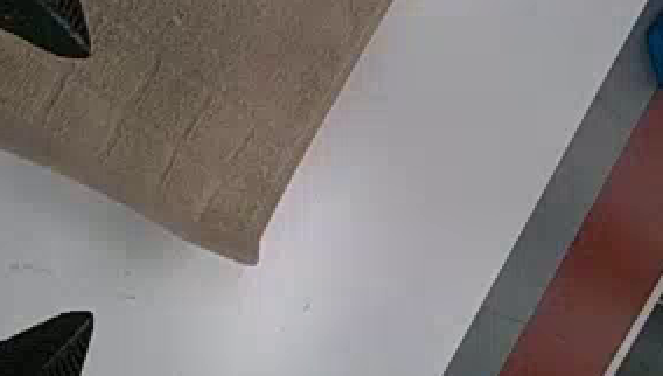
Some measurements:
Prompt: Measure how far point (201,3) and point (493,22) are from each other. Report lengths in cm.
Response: 19.5

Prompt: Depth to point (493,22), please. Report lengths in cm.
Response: 32.6

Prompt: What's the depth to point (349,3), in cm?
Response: 25.5

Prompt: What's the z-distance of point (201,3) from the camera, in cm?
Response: 21.6

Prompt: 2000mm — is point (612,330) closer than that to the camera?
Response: No.

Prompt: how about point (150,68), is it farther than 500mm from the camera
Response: No.

